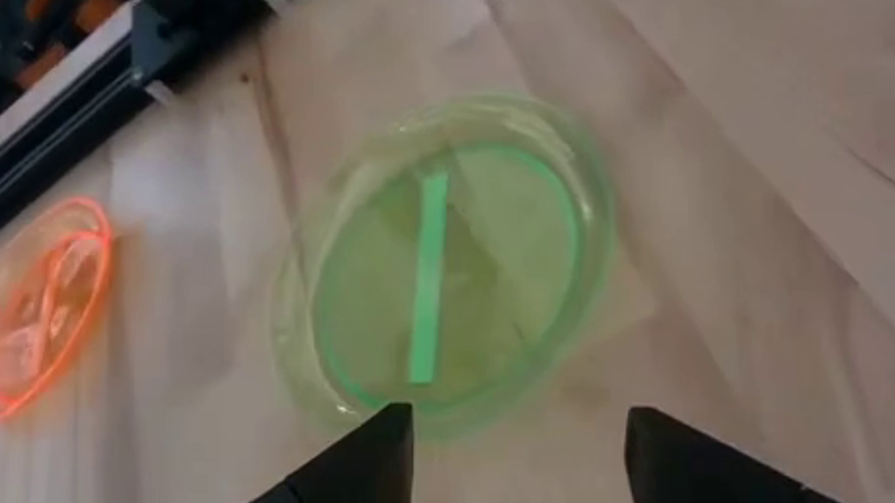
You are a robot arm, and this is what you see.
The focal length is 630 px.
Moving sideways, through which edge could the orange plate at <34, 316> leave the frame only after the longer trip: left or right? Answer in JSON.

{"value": "right"}

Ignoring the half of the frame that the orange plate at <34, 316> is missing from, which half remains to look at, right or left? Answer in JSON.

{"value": "left"}

